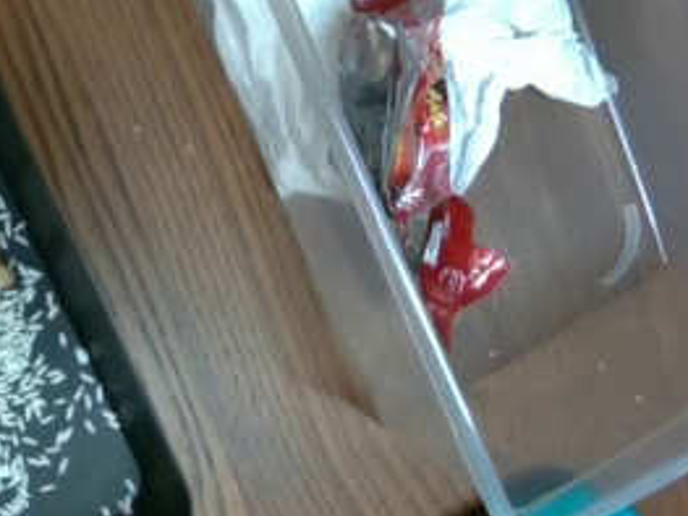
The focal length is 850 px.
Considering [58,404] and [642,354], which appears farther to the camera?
[642,354]

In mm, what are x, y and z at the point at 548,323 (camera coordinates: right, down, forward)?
(88, 29, 410)

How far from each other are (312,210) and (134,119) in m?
0.079

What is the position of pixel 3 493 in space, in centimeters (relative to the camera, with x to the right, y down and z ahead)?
(-12.8, 9.0, 30.3)

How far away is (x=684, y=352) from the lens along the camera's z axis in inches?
17.50

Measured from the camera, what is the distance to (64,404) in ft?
1.024

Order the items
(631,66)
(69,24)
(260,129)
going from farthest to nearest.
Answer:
(631,66) → (260,129) → (69,24)

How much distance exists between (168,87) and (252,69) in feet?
0.111

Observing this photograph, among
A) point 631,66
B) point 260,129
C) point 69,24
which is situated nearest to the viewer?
point 69,24

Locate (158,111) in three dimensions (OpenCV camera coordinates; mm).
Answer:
(-73, -58, 327)

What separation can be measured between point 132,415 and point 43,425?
34 mm

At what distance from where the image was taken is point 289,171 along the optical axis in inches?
13.35

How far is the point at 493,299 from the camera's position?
0.397m

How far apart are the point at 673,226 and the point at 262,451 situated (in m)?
0.216

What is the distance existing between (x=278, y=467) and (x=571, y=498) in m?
0.115

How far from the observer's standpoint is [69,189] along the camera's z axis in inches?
12.31

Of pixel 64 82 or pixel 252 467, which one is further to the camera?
pixel 252 467

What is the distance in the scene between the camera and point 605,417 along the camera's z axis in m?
0.427

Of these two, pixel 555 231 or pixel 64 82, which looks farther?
pixel 555 231

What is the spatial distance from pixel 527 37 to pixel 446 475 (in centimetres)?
18.9

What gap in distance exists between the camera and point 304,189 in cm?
33.9

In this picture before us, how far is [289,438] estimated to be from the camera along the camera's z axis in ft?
1.173

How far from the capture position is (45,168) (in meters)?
0.309
